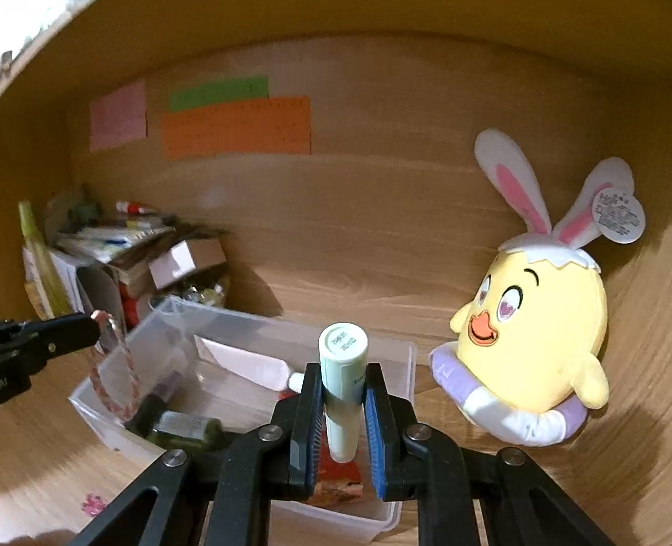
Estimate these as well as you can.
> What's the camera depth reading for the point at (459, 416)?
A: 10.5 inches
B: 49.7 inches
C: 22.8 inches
A
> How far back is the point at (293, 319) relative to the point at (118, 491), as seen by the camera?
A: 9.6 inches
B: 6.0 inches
A
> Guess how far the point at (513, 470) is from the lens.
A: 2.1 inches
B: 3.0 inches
A
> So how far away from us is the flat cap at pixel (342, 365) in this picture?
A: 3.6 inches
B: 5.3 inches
A
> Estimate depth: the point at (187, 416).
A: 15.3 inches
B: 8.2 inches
B
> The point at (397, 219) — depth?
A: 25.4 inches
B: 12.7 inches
B
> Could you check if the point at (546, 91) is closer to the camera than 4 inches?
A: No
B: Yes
A
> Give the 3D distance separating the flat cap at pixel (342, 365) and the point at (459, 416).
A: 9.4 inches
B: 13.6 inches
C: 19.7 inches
A
